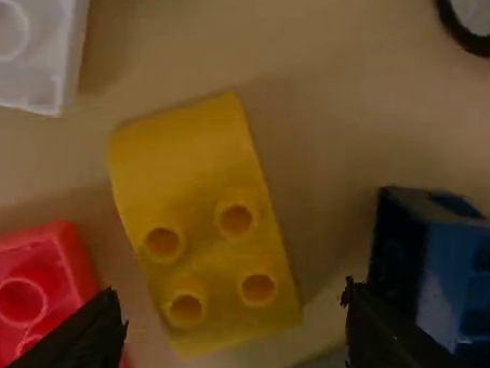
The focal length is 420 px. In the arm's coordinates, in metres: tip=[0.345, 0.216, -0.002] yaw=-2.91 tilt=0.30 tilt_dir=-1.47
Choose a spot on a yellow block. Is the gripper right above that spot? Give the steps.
Yellow block: pixel (203, 219)
Spot straight below the gripper: (234, 302)
Offset right in the image ≈ -0.007 m
Offset up in the image ≈ 0.020 m
Image right, in the arm's axes = (cos(yaw), sin(yaw)) = (cos(-2.91), sin(-2.91)) = (-0.973, -0.230)
Image up, in the arm's axes = (-sin(yaw), cos(yaw)) = (0.230, -0.973)
Move = offset right × image right + offset up × image up = -0.007 × (-0.973, -0.230) + 0.020 × (0.230, -0.973) = (0.011, -0.018) m
New position = tip + move = (0.345, 0.216) + (0.011, -0.018) = (0.356, 0.198) m
Distance to move = √(0.011² + (-0.018)²) = 0.021 m
Lined up (within 0.02 m)? 0.021 ≥ 0.02, so no
